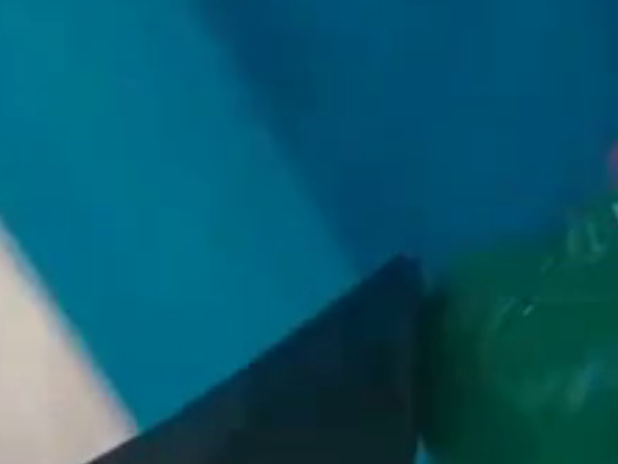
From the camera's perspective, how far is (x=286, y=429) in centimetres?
6.9

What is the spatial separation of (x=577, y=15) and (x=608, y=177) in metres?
0.035

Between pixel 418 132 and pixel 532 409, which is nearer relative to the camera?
pixel 532 409

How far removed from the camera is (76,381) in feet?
0.886

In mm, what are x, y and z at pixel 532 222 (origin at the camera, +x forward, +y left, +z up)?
(195, -49, 2)

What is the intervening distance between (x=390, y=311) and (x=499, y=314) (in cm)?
1.1

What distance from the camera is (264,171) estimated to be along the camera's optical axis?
213 mm

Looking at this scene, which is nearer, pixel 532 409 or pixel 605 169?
pixel 532 409

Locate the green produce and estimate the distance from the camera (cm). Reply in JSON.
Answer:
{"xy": [608, 378], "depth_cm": 8.2}

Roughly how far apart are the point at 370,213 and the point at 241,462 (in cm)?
14.9

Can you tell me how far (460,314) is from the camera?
92 millimetres

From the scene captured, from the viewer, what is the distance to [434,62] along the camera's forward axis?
7.50 inches

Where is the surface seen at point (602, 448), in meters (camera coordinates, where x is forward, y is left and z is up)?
(0.082, -0.027, -0.020)

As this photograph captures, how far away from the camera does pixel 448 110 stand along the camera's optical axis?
19.3 centimetres

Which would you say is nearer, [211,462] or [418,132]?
[211,462]

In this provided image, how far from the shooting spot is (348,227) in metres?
0.215

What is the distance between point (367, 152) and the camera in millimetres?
205

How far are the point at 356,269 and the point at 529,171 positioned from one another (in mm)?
50
